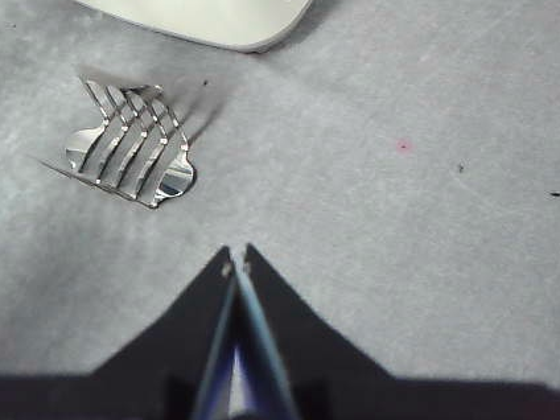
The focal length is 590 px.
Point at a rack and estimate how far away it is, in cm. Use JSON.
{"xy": [128, 145], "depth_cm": 44.6}
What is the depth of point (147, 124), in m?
0.450
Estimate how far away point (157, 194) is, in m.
0.417
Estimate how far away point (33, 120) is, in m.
0.487
